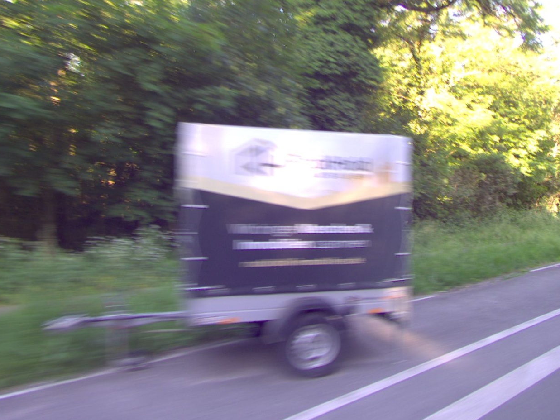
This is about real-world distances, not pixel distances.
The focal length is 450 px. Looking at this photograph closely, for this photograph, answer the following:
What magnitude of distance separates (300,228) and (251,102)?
698 centimetres

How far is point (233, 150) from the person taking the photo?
396 cm

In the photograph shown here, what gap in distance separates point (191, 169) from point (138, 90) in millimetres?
5899

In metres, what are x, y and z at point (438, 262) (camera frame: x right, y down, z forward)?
(3.32, 1.06, 9.33)

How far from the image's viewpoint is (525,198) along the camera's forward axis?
90.8 ft

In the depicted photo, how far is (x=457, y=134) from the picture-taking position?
832 inches

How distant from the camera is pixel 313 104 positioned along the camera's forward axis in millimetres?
13877

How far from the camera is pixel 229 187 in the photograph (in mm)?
3930

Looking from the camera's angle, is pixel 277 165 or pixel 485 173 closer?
pixel 277 165

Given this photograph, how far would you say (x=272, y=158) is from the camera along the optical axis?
4.06 metres

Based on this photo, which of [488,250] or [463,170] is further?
[463,170]

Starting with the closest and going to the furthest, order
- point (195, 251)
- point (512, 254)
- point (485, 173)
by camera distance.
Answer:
point (195, 251)
point (512, 254)
point (485, 173)

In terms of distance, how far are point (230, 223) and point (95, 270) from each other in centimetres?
532

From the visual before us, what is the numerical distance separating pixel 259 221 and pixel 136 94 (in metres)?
6.11

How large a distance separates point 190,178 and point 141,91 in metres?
5.97

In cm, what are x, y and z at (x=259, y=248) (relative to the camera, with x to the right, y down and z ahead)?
(-18, 32, 395)

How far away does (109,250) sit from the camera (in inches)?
221

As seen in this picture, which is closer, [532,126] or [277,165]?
[277,165]

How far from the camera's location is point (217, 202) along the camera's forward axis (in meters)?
3.89

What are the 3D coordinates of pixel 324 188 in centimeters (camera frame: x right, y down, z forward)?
(42, -20, 419)

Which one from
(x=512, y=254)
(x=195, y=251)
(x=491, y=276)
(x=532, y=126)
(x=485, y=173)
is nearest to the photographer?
(x=195, y=251)

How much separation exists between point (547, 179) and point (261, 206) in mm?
27880

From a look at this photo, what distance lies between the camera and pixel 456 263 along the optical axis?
9.76 m
